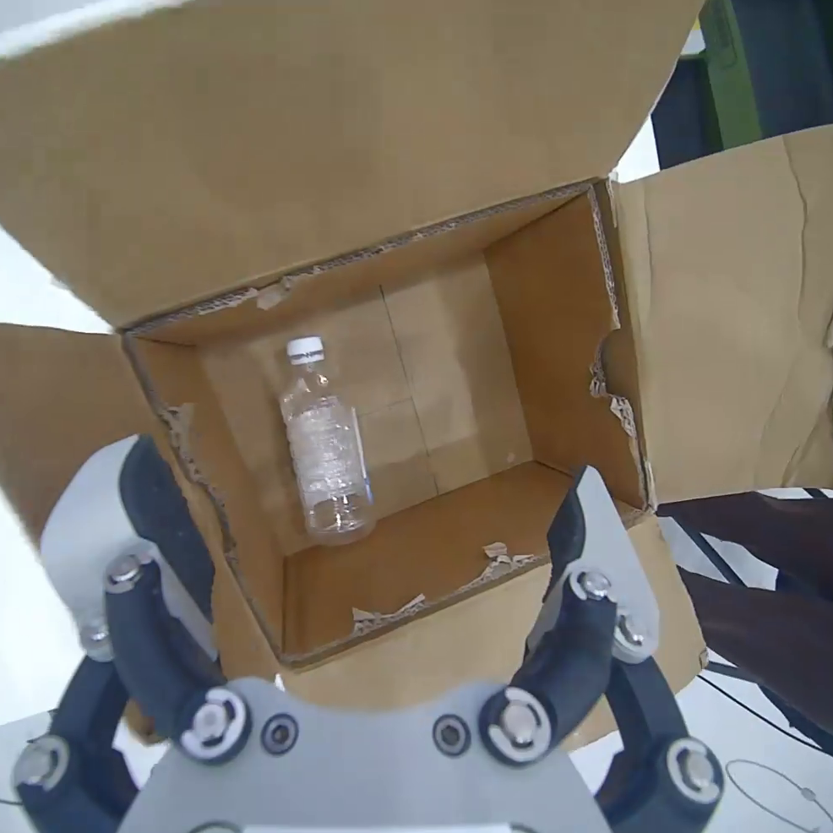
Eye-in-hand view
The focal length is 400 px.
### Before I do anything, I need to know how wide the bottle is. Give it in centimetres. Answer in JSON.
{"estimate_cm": 6.5}

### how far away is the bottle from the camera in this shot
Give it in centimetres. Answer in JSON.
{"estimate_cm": 36.0}

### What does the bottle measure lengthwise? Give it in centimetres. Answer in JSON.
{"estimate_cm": 18.6}

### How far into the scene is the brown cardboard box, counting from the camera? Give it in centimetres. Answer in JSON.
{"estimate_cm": 18.6}

